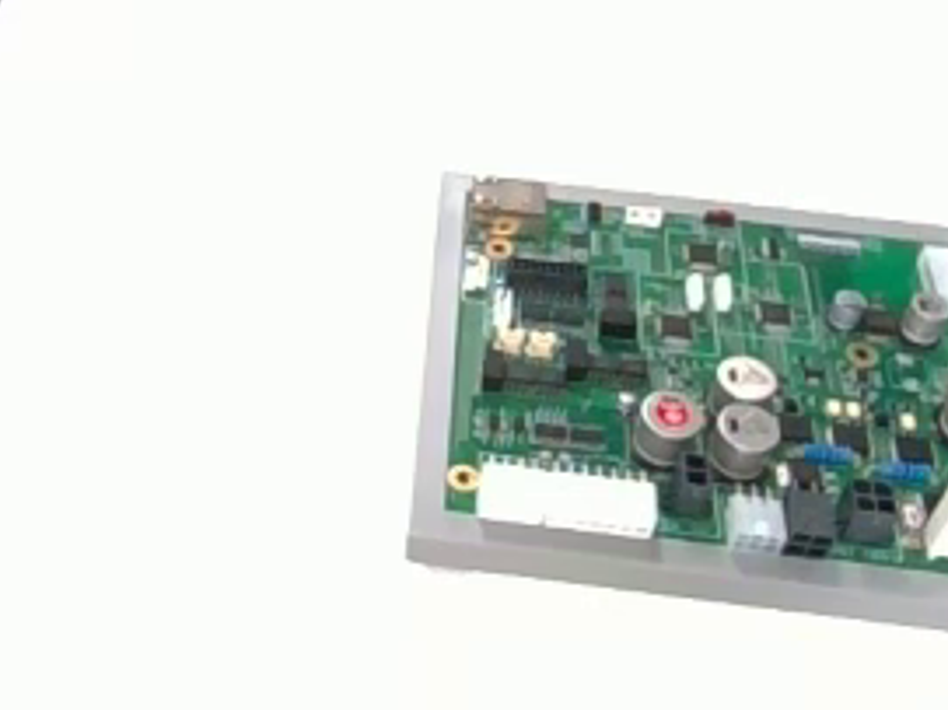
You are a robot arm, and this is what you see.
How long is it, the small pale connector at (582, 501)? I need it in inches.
Around 2.0in, longest side.
